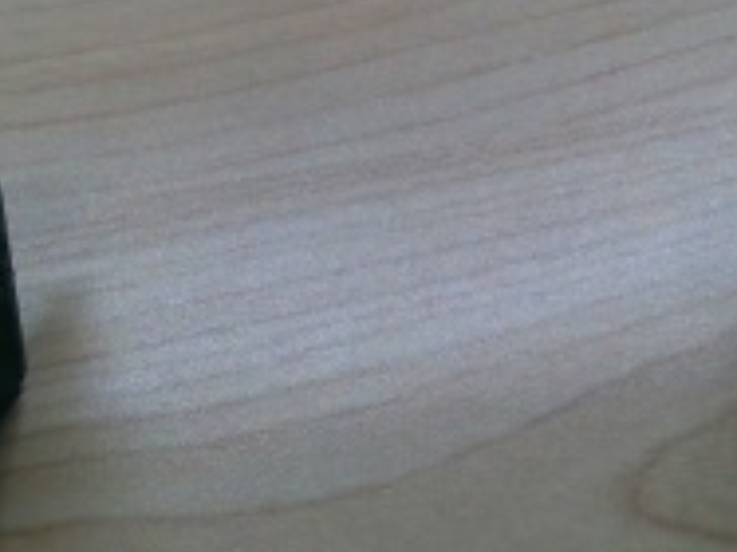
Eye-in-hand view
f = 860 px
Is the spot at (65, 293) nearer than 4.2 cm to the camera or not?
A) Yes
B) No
B) No
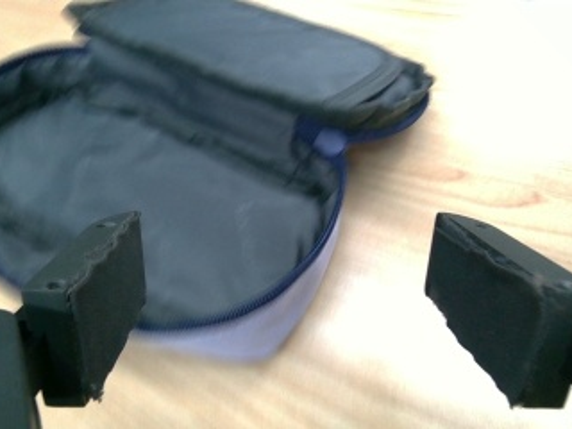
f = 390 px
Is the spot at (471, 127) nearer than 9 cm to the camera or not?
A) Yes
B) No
B) No
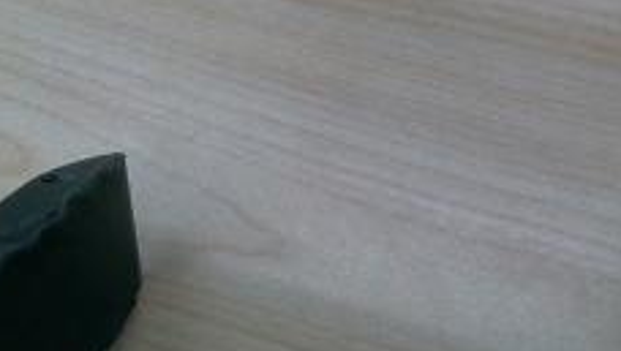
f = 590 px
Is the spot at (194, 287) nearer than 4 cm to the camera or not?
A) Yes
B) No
B) No
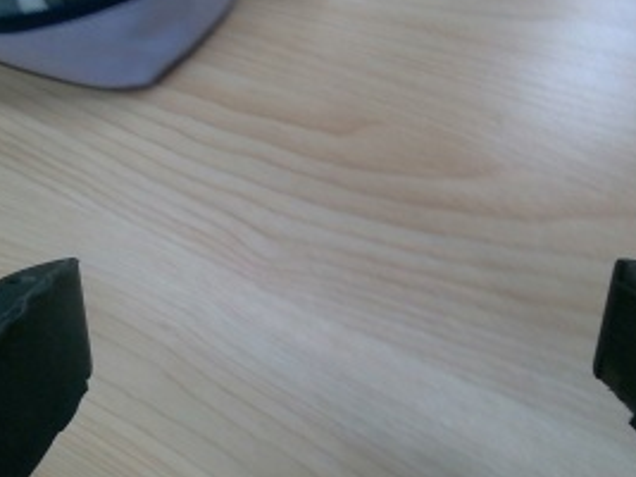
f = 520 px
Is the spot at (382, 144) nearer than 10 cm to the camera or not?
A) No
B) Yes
A) No
